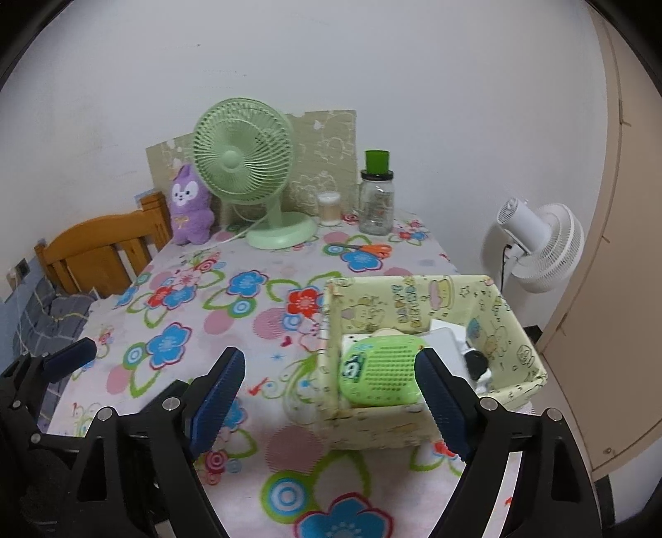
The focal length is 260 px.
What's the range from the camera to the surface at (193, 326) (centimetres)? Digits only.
36.2
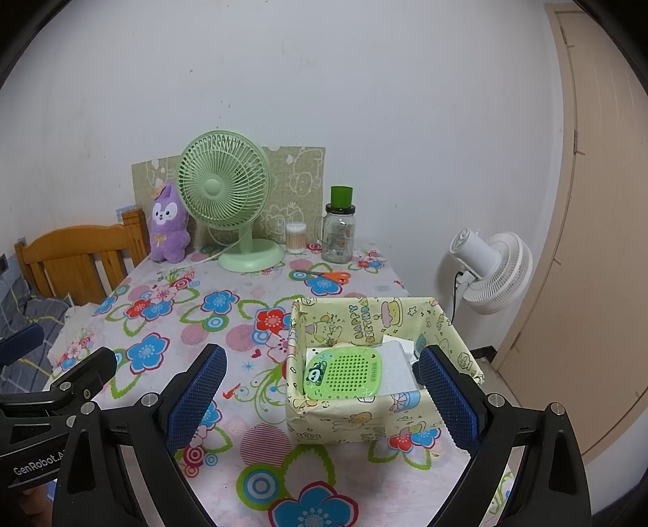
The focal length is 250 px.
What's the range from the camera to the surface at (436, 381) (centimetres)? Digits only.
9.1
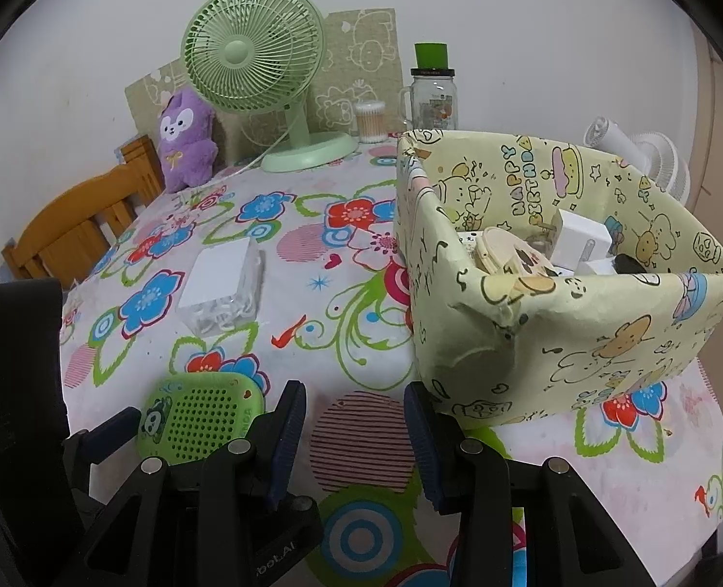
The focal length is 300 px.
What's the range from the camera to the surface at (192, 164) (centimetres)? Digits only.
46.1
